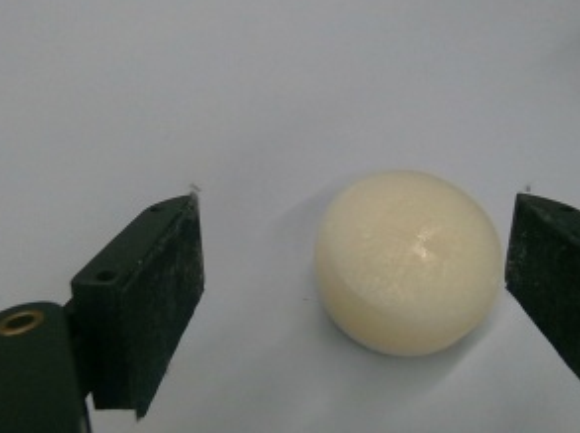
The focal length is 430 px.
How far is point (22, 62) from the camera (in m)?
0.252
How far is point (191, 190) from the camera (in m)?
0.201
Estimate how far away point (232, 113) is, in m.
0.230
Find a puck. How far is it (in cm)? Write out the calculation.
Location: (406, 259)
Edge pixels: (409, 171), (409, 356)
Size in pixels = 356 − 171 = 185 px
Actual size ≈ 6.7 cm
Depth = focal length × actual size ÷ size in pixels = 430 × 6.7 ÷ 185 = 15.6 cm
